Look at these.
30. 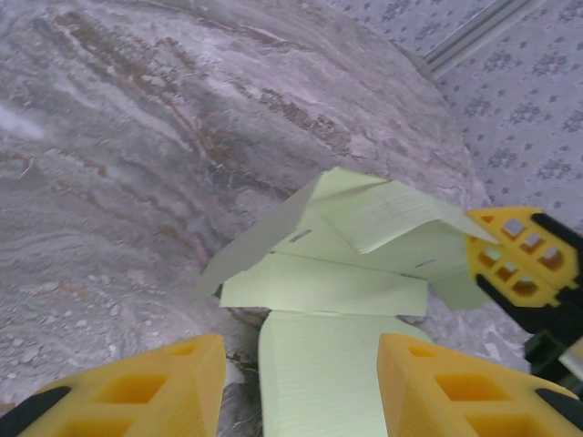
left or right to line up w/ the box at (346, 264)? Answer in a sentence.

I'm going with right.

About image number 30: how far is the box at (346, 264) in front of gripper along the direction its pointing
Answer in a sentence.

That'd be 192 millimetres.

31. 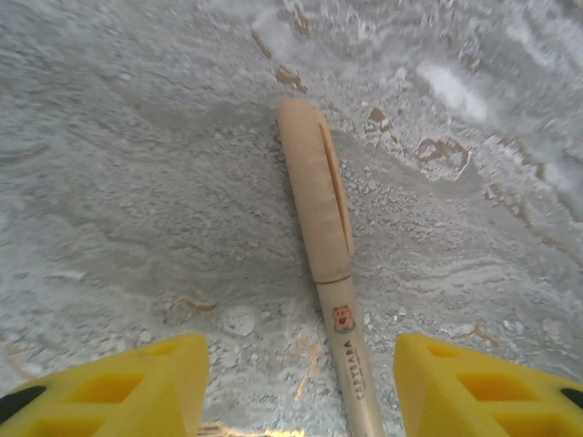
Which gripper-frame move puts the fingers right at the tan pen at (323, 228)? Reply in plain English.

7 millimetres right, 20 millimetres up and 32 millimetres forward to reach the tan pen at (323, 228).

